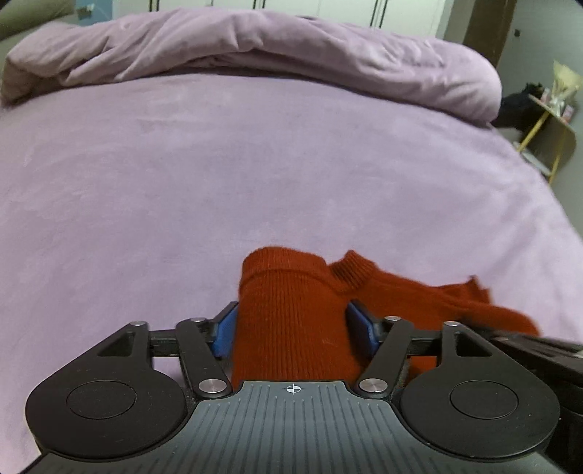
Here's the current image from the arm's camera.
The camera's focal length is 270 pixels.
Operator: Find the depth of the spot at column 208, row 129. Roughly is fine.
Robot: About 13 in
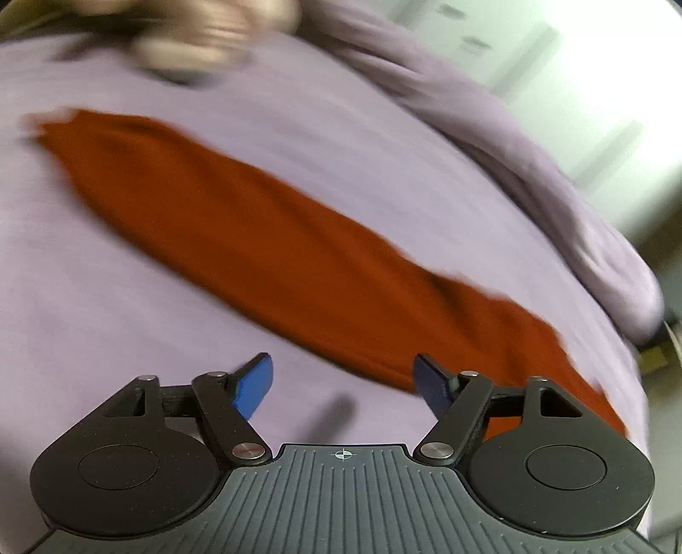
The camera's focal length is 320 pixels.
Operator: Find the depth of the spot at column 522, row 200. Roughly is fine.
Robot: About 28 in
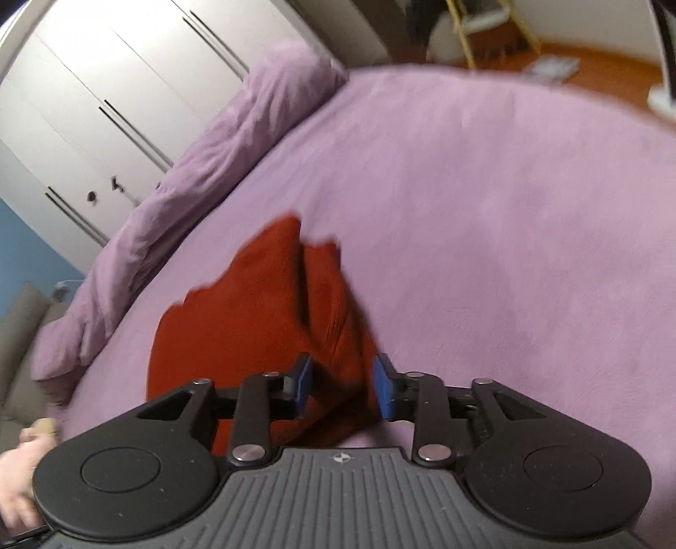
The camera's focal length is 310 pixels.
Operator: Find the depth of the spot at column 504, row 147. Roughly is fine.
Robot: About 9 in
